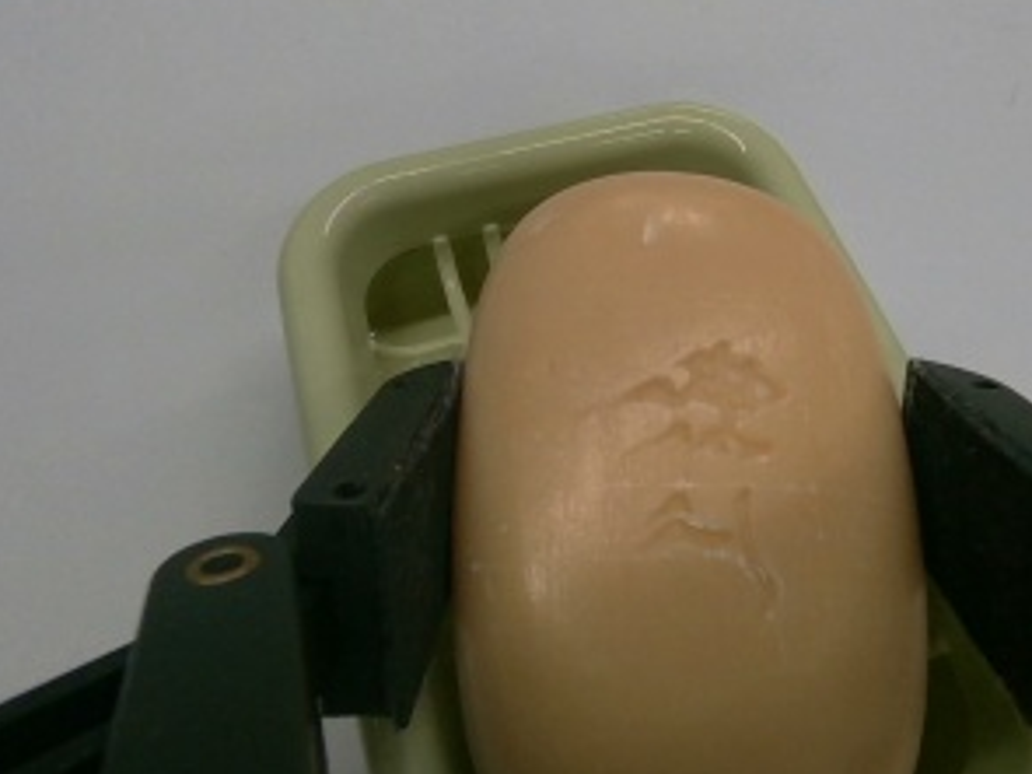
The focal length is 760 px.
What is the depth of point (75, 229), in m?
0.15
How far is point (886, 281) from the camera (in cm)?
15.4
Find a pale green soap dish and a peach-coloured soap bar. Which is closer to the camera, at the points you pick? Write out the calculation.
Pale green soap dish: pixel (400, 229), depth ≈ 12.1 cm
Peach-coloured soap bar: pixel (690, 576), depth ≈ 7.4 cm
Comparison: 7.4 < 12.1
Closer: peach-coloured soap bar
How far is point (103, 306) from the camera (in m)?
0.14
